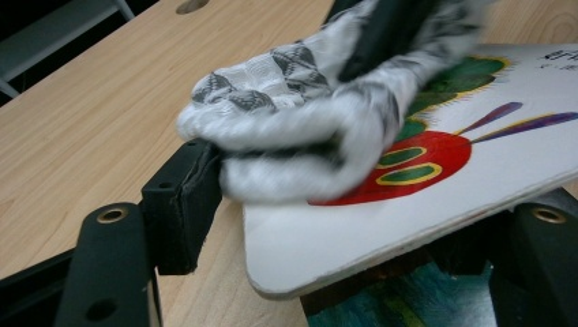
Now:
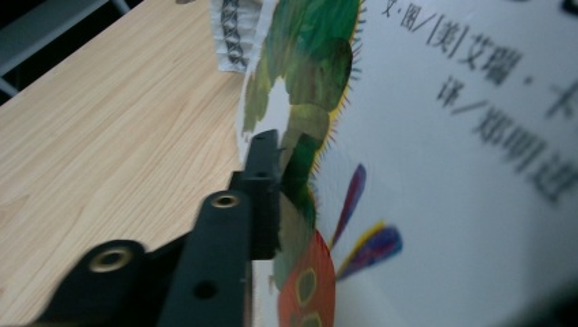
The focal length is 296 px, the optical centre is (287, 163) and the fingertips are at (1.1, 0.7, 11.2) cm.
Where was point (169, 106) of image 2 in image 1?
[161, 114]
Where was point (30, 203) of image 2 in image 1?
[14, 208]
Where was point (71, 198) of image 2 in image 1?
[56, 203]
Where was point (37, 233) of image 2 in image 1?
[18, 239]
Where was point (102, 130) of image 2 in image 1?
[94, 135]
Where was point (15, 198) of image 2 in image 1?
[0, 202]
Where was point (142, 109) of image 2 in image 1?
[134, 116]
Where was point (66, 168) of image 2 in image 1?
[54, 172]
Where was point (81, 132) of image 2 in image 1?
[72, 137]
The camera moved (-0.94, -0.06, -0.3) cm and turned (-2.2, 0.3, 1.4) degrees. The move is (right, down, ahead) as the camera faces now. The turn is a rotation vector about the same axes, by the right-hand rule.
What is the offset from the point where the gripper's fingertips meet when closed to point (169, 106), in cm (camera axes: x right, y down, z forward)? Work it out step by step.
Same point in image 1: (161, 114)
Lens distortion: small
With the camera's turn undone = (161, 114) rotated by (2.2, -0.3, -1.4) degrees = (157, 105)
Shift in x = 157 - 169 = -12 px
Pixels from centre = 157 - 287 = -130 px
Depth = (focal length · move right - pixels from centre · move ahead) / shift = (296 · (-0.94) - (-130) · (-0.3)) / (-12) = (-278.24 - 39) / (-12) = -317.24 / (-12) = 26.4 cm
Right of the camera = (x - centre x) · depth / focal length = (169 - 287) · 26.4 / 296 = -10.5 cm
Down from the camera = (y - centre y) · depth / focal length = (106 - 163) · 26.4 / 296 = -5.1 cm
Offset = (right, down, depth) - fingertips = (-10.5, -5.1, 26.4) - (1.1, 0.7, 11.2) = (-11.6, -5.8, 15.2) cm
Between the fingers? no
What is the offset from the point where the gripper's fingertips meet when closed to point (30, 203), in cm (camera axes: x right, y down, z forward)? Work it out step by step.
Same point in image 1: (14, 208)
Lens distortion: small
With the camera's turn undone = (14, 208) rotated by (2.2, -0.3, -1.4) degrees = (14, 203)
Shift in x = 14 - 30 = -16 px
Pixels from centre = 14 - 287 = -273 px
Depth = (focal length · move right - pixels from centre · move ahead) / shift = (296 · (-0.94) - (-273) · (-0.3)) / (-16) = (-278.24 - 81.9) / (-16) = -360.14 / (-16) = 22.5 cm
Right of the camera ≈ -19.8 cm
Down from the camera ≈ 3.1 cm
Offset = (right, down, depth) - fingertips = (-19.8, 3.1, 22.5) - (1.1, 0.7, 11.2) = (-20.9, 2.4, 11.3) cm
Between the fingers? no
